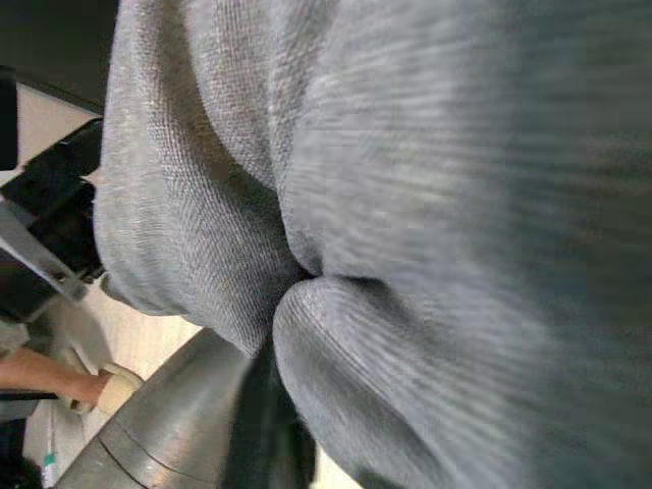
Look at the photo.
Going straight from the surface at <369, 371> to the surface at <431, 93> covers 4.2 cm.
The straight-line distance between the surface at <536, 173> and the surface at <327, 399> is 4.5 cm.
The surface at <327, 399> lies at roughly 6.5 cm from the camera.
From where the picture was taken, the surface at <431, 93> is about 6.0 cm away.
